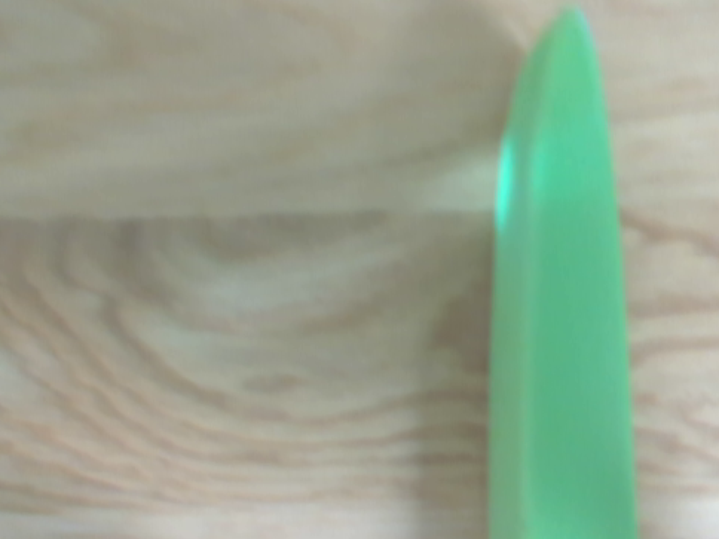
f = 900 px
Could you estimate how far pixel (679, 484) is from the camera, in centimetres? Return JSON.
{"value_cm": 15.9}
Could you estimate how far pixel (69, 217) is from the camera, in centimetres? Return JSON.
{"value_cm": 16.0}
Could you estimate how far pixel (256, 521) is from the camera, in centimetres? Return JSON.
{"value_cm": 15.5}
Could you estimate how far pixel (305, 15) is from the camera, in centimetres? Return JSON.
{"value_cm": 16.6}
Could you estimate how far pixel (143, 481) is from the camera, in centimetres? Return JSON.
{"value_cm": 15.5}
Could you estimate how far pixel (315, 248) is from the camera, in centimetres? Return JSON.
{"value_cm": 16.1}
